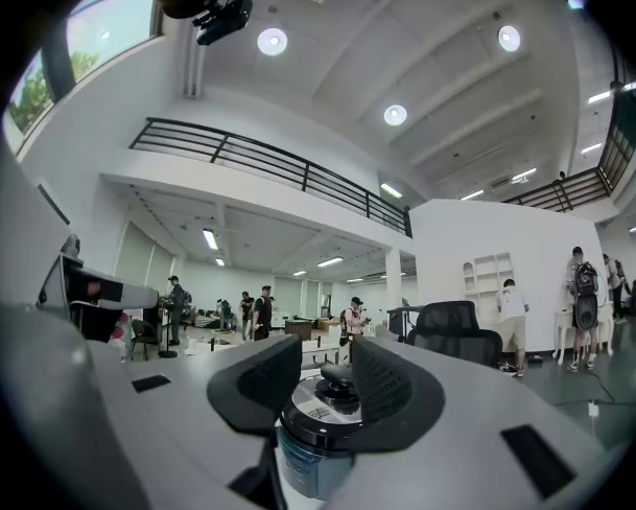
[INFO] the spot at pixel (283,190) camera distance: 271.1 centimeters
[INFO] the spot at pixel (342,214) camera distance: 320.7 centimeters
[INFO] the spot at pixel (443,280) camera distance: 319.4 centimeters
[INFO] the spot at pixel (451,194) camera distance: 505.0 centimeters
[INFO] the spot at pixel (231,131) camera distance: 280.4 centimeters
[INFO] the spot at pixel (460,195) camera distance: 480.3 centimeters
